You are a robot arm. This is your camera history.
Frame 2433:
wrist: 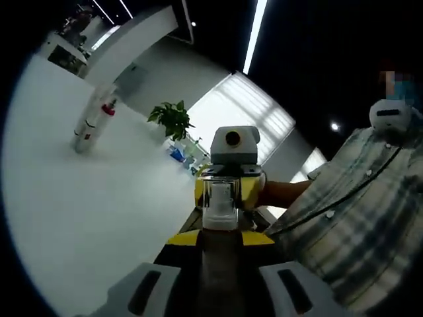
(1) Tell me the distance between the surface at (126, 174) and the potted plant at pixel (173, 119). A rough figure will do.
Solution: roughly 0.79 metres
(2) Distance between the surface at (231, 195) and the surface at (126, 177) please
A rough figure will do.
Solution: roughly 0.36 metres
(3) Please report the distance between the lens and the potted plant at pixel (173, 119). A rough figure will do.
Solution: roughly 1.03 metres
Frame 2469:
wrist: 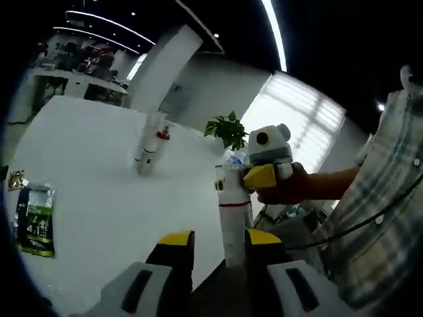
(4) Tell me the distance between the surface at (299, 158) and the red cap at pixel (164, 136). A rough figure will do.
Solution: roughly 2.37 metres
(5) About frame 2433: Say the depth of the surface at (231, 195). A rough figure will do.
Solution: roughly 0.11 metres
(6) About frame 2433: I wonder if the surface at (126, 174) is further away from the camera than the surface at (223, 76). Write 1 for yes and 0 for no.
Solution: 0
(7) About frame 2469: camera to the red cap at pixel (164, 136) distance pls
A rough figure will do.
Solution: roughly 0.38 metres
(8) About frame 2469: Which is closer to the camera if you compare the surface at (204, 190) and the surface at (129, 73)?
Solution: the surface at (204, 190)
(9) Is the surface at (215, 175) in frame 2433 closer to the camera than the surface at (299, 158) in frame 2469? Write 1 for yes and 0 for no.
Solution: 1
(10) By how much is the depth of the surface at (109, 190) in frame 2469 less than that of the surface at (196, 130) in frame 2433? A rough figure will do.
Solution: 2.25 metres
